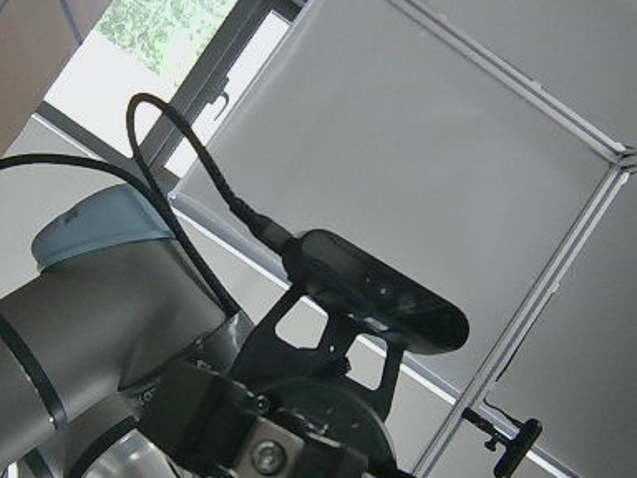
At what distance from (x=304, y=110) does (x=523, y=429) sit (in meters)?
1.590

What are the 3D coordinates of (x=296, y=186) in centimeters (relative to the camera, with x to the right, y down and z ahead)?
(-7.9, -18.1, 268.6)

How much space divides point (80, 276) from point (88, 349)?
0.044 m

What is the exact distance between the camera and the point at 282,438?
0.194m

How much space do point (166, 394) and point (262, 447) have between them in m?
0.045

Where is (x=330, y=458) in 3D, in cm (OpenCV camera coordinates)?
(0.3, 5.2, 18.3)

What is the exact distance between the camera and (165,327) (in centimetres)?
43.8

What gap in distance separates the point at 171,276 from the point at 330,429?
0.155 m

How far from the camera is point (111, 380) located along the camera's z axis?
17.04 inches

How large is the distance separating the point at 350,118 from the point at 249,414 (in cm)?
256.0

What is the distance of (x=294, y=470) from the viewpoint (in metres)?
0.187

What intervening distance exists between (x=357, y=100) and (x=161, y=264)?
234.2cm

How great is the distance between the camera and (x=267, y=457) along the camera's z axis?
195mm

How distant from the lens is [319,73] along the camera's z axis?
2.711m

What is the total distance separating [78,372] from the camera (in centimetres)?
41.4

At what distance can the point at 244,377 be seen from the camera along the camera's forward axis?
1.230 ft

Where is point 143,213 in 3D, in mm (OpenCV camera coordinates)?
(-107, -16, 465)

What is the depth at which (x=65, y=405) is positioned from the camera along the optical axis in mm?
412
